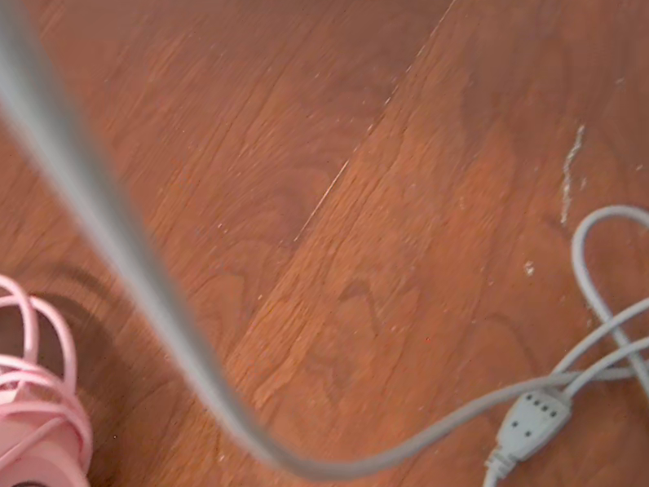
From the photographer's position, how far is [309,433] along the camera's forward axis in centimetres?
24.6

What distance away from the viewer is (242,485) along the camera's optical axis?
24.0 centimetres

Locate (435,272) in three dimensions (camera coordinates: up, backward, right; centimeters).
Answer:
(-1.3, -27.2, 4.8)

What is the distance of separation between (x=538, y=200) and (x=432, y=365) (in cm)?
9.0

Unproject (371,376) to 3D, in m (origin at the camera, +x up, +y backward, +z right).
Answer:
(-0.056, -0.253, 0.018)

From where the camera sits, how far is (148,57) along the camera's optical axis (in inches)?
16.02

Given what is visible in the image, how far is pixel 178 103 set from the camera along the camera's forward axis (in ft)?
1.224

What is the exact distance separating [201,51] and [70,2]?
7.27 inches

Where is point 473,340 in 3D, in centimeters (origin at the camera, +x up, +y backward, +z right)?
(-3.9, -25.3, 6.0)

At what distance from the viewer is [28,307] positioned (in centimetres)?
25.5

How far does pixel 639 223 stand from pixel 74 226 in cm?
30.4

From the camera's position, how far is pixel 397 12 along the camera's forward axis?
1.192 ft

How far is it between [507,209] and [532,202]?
0.011 metres

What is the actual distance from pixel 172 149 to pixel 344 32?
132 mm

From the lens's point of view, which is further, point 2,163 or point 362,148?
point 2,163

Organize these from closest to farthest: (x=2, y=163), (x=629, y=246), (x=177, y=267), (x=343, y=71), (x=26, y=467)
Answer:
1. (x=26, y=467)
2. (x=629, y=246)
3. (x=177, y=267)
4. (x=343, y=71)
5. (x=2, y=163)

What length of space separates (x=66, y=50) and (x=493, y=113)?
13.56 inches

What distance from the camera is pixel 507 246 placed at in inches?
10.66

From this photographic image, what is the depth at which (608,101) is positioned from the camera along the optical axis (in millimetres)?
298

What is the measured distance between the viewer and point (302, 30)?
378mm

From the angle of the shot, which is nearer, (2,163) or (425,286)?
(425,286)

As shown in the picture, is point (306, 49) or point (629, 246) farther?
point (306, 49)

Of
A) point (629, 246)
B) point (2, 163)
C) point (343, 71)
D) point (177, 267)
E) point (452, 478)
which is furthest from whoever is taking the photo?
point (2, 163)
